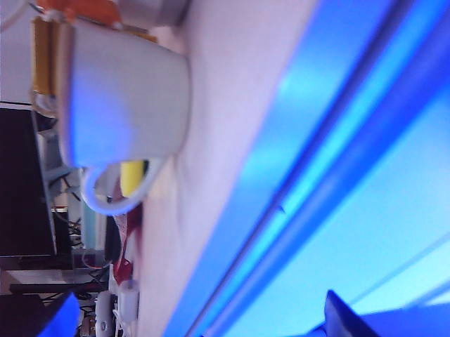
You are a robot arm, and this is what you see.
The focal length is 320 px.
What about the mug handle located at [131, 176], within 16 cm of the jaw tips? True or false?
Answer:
False
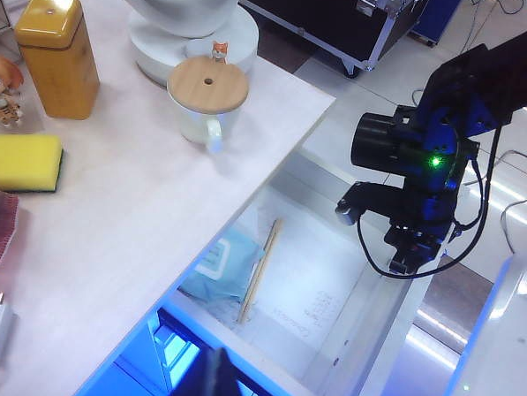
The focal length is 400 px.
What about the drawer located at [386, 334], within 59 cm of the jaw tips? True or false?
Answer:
True
